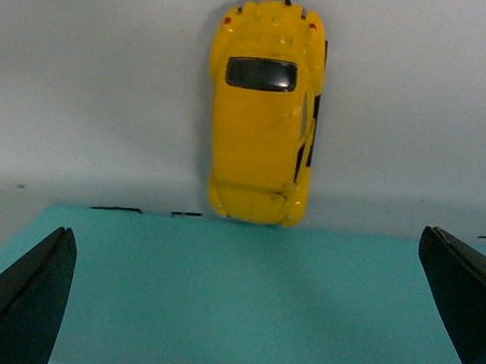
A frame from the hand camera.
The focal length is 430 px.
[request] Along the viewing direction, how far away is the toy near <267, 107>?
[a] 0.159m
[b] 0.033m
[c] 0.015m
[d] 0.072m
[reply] [a]
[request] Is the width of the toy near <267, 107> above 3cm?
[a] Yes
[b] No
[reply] [a]
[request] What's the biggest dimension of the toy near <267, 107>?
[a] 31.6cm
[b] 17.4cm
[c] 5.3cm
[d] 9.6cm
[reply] [d]
